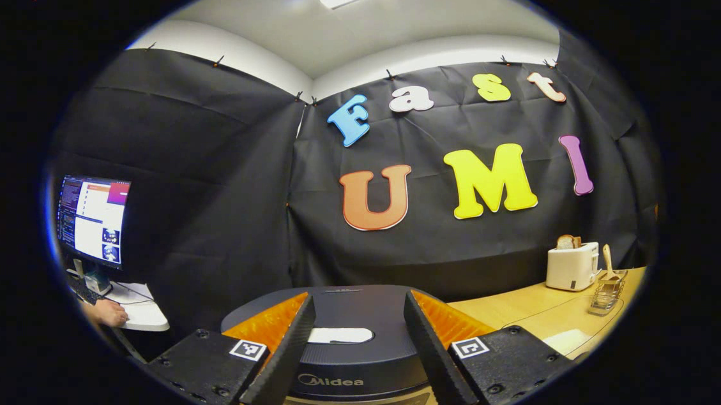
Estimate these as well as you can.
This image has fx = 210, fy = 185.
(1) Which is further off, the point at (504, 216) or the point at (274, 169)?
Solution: I'd go with the point at (274, 169).
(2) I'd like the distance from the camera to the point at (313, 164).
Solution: The camera is 99.6 centimetres from the point at (313, 164).
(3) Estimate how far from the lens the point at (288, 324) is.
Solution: Looks like 9.5 centimetres.
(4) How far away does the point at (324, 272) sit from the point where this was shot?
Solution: 82.4 centimetres or so.
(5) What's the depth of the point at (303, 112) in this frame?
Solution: About 115.0 centimetres from the camera.
